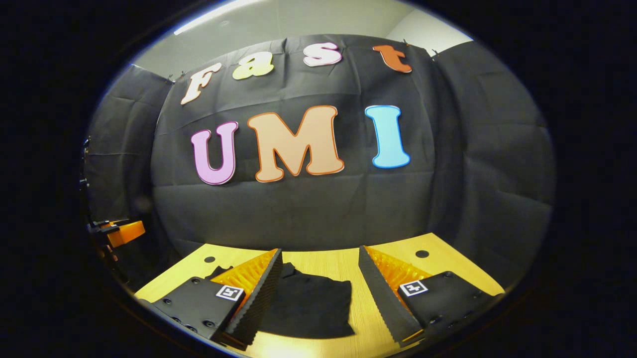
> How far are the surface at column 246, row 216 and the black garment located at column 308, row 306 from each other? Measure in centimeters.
Somewhere around 47.1 cm.
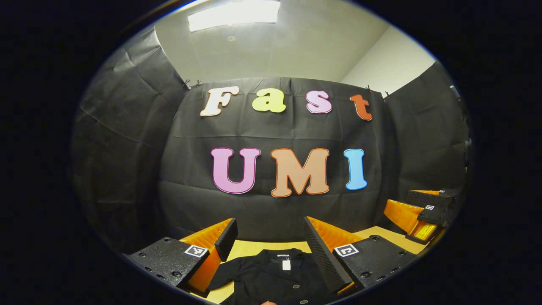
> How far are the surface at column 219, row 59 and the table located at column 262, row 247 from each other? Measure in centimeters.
Somewhere around 273.8 cm.
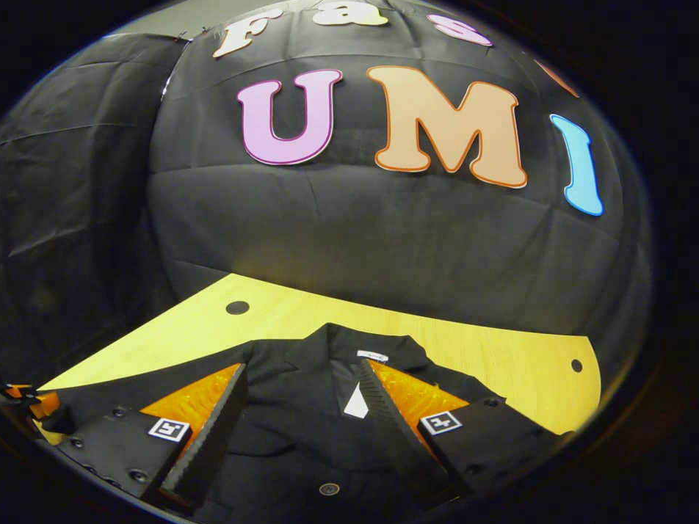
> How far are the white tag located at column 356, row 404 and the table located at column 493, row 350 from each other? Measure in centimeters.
Somewhere around 30.9 cm.
